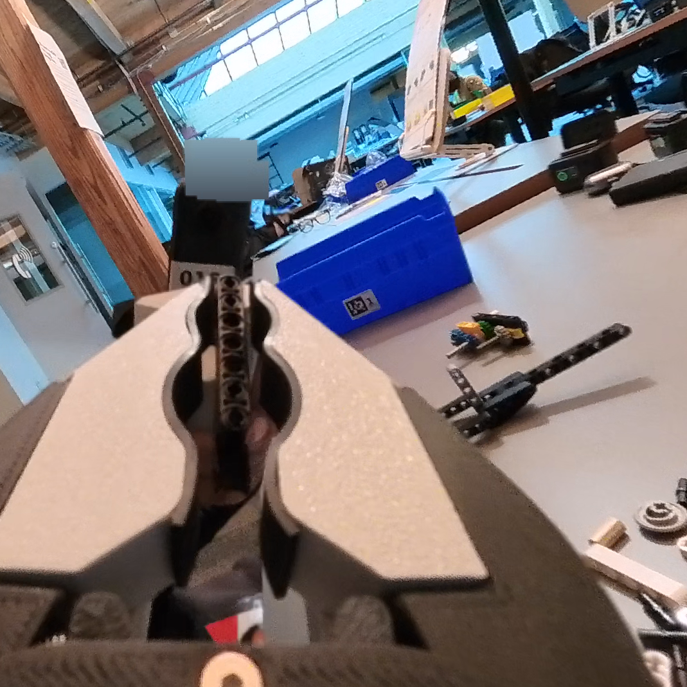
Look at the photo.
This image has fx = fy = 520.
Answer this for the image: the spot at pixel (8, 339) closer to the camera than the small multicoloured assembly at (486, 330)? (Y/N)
N.
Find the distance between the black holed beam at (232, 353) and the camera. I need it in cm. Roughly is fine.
Maybe 12cm.
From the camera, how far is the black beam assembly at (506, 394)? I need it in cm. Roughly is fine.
I'd say 37cm.
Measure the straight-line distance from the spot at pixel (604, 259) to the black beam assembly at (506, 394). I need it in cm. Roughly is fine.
The distance is about 26cm.
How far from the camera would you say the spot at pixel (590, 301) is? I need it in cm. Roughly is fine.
Estimated at 49cm.
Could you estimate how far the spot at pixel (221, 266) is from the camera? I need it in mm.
Maybe 299mm.
